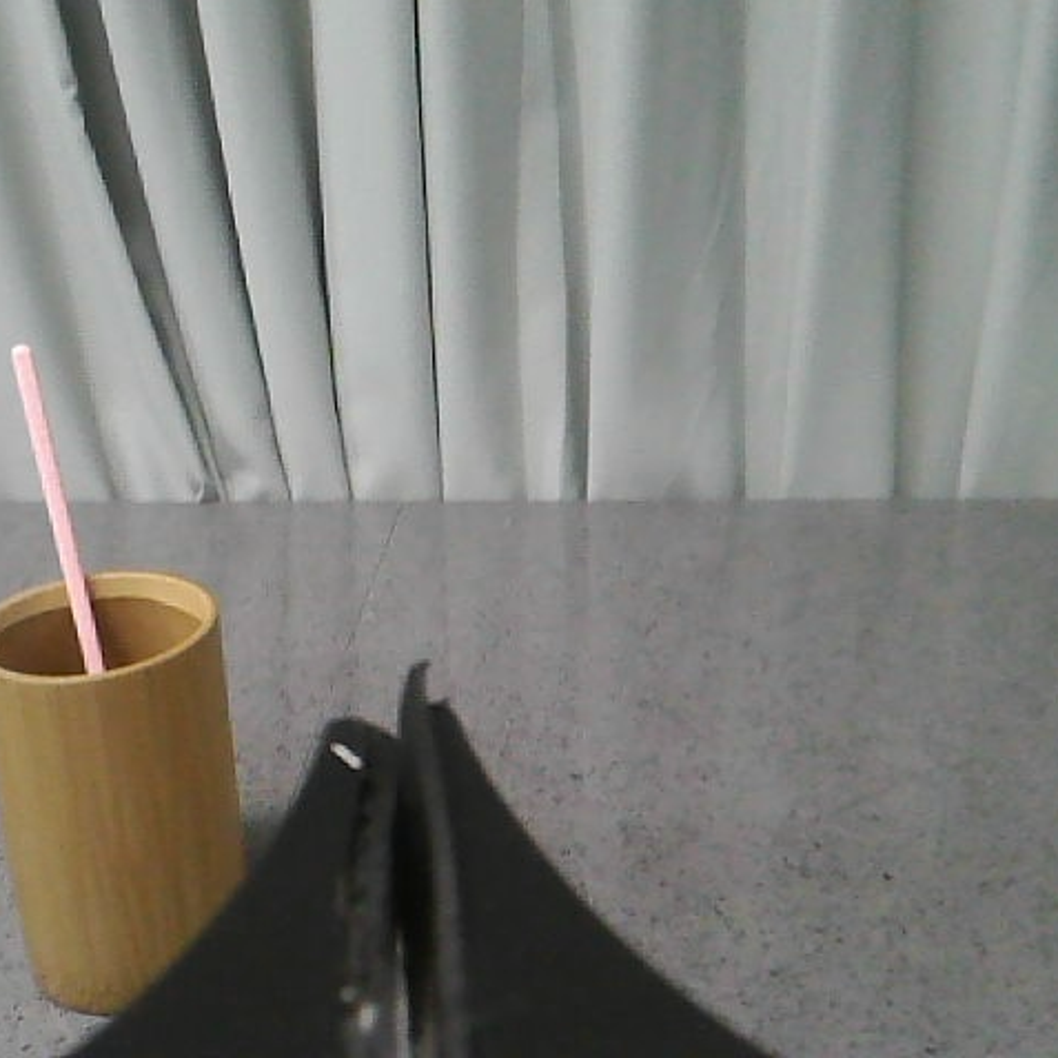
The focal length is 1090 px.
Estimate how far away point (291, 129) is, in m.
0.769
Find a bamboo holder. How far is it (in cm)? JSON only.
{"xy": [107, 779], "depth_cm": 33.9}
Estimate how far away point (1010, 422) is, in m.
0.751
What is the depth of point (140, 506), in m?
0.860
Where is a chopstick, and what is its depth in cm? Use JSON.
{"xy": [58, 504], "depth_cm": 39.3}
